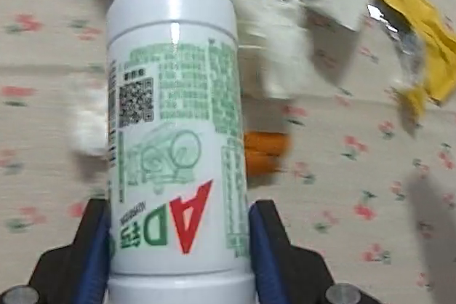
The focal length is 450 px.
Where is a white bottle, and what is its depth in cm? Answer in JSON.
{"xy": [180, 282], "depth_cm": 9.1}
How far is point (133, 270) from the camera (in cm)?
9.5
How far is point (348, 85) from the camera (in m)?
0.270
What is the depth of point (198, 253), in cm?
9.4
